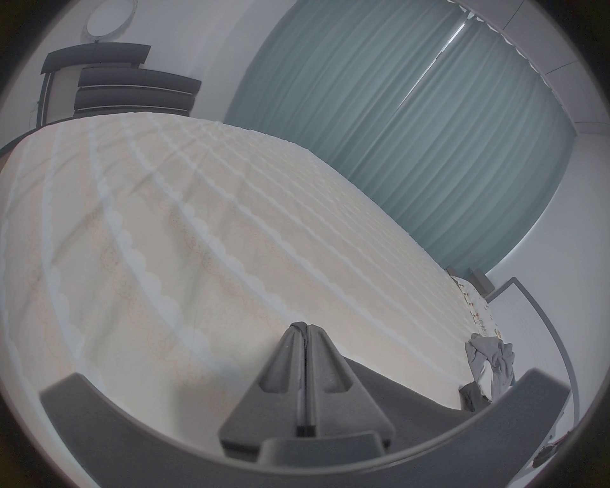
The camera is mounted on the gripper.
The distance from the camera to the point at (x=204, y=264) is 13.9 cm.
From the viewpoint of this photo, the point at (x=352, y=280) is 25.8 cm away.
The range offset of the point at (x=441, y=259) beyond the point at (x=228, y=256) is 111.5 cm.
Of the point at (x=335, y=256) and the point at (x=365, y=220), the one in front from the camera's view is the point at (x=335, y=256).
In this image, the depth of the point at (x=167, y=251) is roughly 12.4 cm.
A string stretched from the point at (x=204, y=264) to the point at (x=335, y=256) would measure 20.2 cm.
